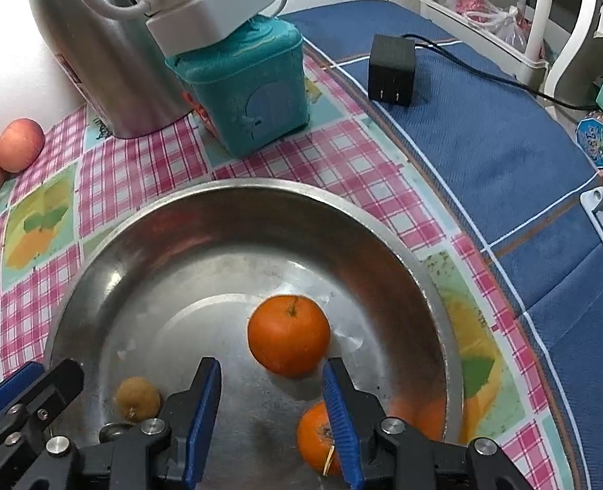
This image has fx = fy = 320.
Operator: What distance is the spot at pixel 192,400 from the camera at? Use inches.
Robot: Looks like 3.3 in.
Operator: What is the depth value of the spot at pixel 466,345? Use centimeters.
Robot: Around 15.7 cm.
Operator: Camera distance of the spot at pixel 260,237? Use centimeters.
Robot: Around 19.1 cm.
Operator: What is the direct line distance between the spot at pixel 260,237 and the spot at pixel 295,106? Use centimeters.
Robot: Estimated: 10.4 cm.
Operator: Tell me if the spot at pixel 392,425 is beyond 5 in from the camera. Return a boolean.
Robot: False
